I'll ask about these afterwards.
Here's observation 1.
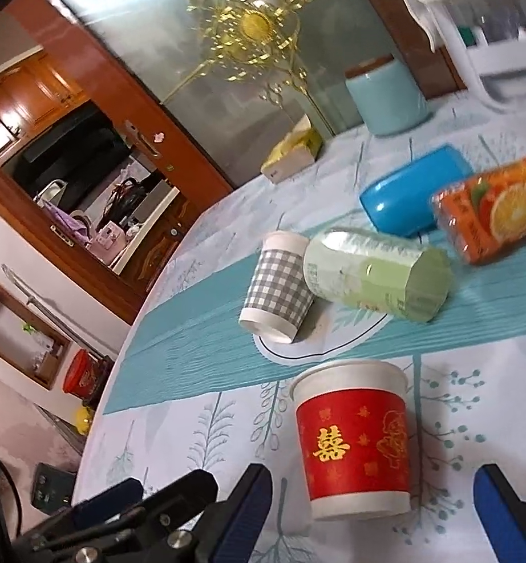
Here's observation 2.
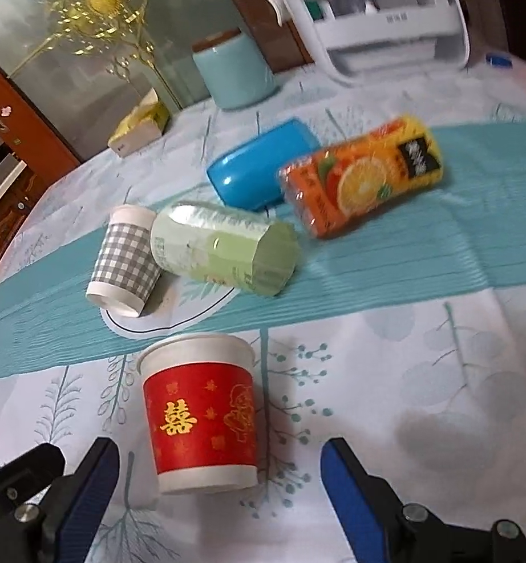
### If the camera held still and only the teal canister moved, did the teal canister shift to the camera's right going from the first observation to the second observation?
no

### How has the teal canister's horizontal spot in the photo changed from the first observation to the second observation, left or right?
left

